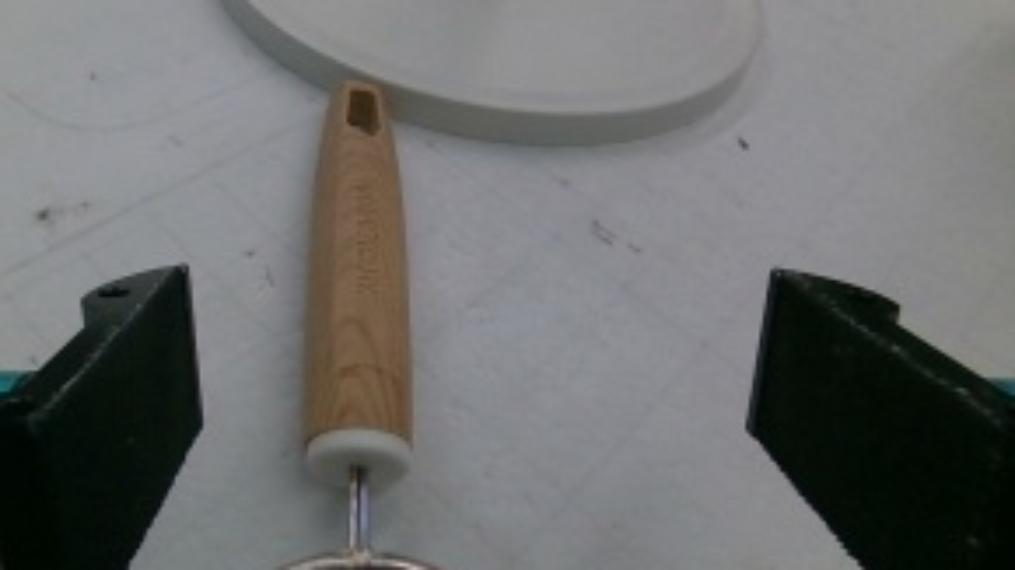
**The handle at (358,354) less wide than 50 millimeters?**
Yes.

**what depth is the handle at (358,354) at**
Approx. 5.8 inches.

